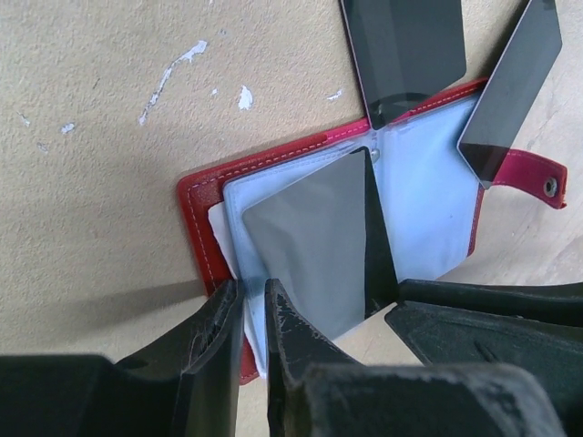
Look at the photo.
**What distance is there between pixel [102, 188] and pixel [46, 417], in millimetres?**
96 millimetres or so.

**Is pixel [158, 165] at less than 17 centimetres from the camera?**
Yes

